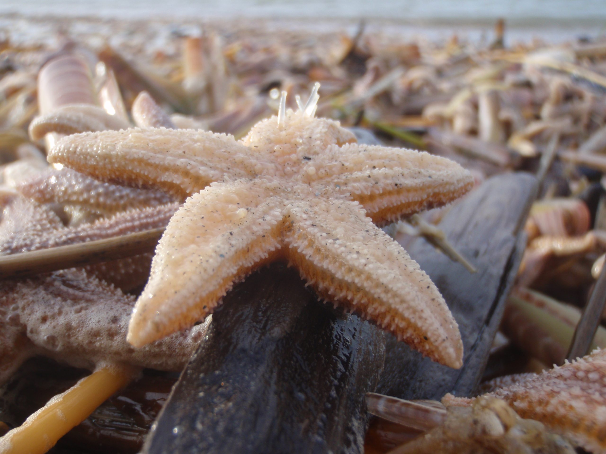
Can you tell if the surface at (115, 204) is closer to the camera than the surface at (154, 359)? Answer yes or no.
no
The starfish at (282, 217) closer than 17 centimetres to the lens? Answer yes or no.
yes
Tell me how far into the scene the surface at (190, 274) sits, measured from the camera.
7.6 centimetres
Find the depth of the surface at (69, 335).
9.3 centimetres
